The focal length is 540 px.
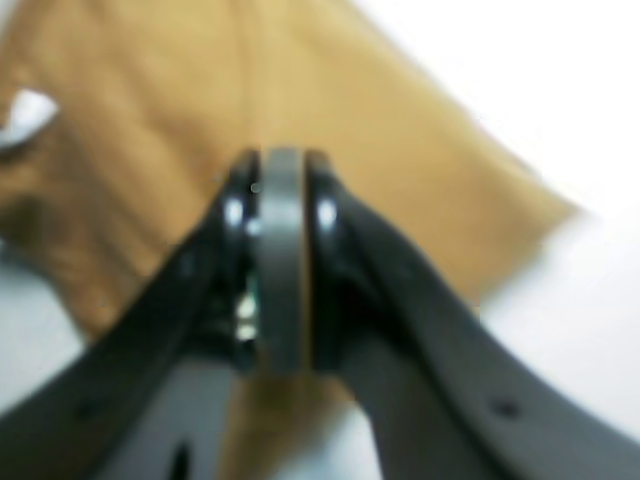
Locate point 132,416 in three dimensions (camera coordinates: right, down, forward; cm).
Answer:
(-2.0, 1.8, 5.5)

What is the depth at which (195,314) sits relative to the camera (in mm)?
74

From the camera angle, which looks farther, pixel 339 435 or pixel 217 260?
pixel 339 435

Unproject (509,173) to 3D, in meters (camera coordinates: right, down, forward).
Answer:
(0.060, -0.021, 0.174)

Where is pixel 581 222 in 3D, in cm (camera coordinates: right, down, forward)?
(8.2, -0.6, 17.3)

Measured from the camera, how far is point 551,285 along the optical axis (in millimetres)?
174

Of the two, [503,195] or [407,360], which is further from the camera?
[503,195]

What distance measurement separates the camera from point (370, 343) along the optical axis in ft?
0.274

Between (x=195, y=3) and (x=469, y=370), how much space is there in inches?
6.16

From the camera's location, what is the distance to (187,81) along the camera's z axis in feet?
0.554

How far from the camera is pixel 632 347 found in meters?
0.166

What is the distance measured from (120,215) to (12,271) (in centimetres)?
12.3

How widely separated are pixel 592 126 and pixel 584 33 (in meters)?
0.031

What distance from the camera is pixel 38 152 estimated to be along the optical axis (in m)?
0.183

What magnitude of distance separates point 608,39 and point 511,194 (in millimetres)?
59

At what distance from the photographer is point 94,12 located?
0.175 meters

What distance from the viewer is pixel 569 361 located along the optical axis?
0.171 metres

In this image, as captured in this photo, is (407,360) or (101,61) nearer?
(407,360)

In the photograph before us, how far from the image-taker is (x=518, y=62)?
0.183 m

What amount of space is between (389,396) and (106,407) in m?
0.040
